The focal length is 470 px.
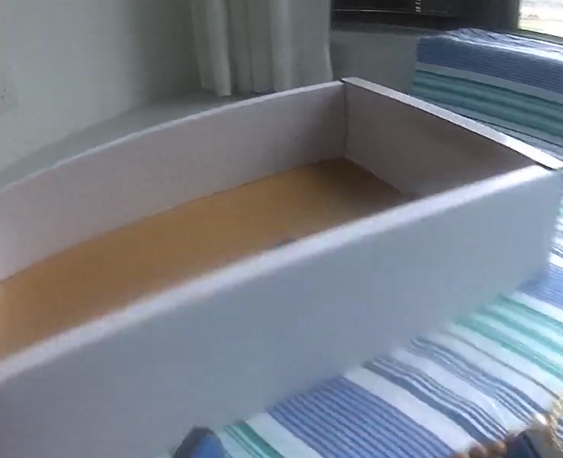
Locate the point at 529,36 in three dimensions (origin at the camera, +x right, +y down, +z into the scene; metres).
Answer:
(0.392, -0.340, 0.657)

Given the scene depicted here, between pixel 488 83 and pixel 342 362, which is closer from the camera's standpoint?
pixel 342 362

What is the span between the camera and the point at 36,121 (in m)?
0.880

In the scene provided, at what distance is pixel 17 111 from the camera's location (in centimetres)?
84.5

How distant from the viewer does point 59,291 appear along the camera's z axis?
0.406 m

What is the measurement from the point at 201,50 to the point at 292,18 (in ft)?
0.679

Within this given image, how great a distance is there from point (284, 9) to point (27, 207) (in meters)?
0.552

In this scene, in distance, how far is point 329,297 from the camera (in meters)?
0.246

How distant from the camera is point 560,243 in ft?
1.197

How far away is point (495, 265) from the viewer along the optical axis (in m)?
0.292

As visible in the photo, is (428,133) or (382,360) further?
(428,133)

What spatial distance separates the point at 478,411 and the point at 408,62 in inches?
25.62

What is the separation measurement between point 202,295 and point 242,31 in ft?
2.433

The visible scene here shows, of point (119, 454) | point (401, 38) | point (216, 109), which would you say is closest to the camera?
point (119, 454)

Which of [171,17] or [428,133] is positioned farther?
[171,17]

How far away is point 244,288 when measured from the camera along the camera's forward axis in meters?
0.222

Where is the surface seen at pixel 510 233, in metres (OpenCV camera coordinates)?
(0.150, 0.000, 0.283)

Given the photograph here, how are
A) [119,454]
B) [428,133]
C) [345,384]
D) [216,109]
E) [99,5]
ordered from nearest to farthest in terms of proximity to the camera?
1. [119,454]
2. [345,384]
3. [428,133]
4. [216,109]
5. [99,5]

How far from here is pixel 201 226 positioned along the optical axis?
0.456 meters

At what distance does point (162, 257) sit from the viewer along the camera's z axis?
16.54 inches

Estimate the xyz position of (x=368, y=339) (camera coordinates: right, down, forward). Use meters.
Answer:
(0.052, 0.067, 0.274)

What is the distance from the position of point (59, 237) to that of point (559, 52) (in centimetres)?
70.5

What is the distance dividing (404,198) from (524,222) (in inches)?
6.89
